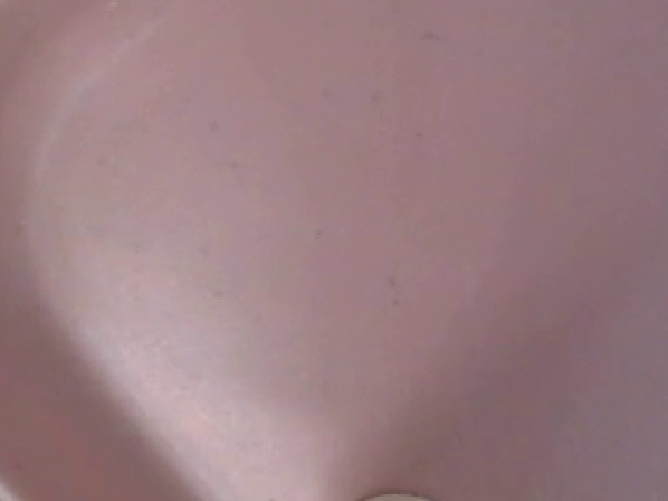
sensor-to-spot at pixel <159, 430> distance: 0.098m.
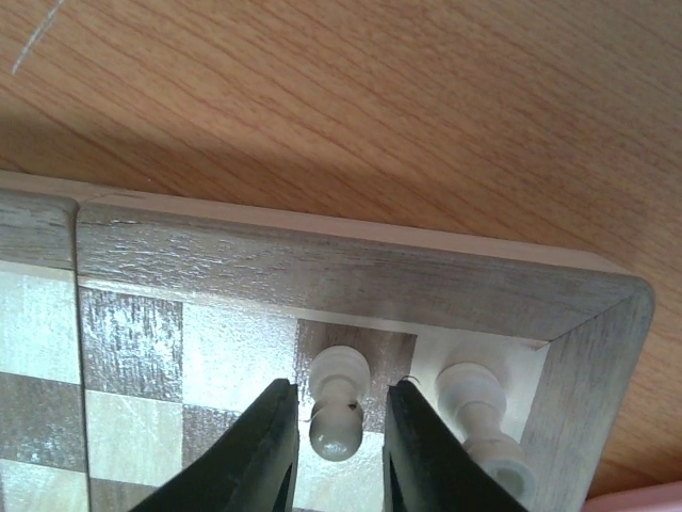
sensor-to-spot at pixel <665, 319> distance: 0.124m.
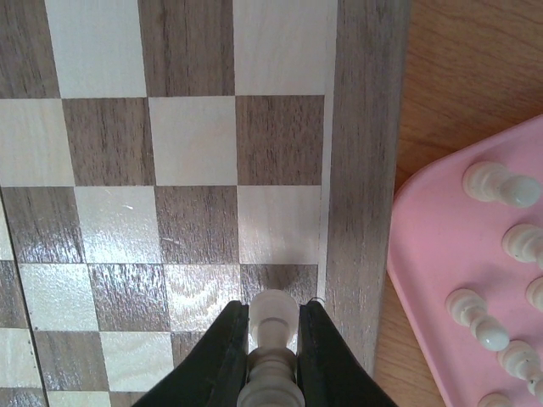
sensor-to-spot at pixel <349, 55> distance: 0.106m.
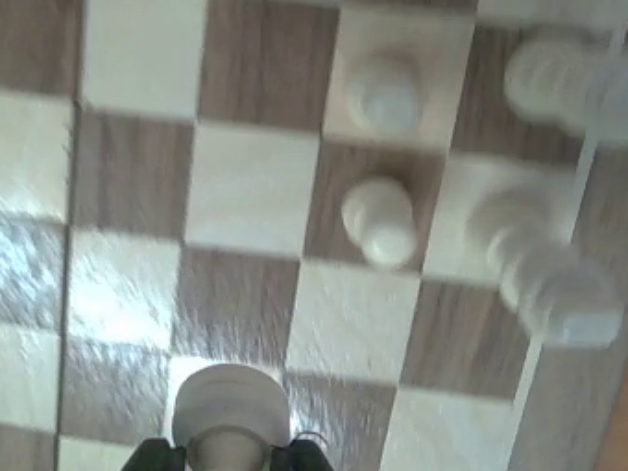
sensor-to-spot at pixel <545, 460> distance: 0.199m.
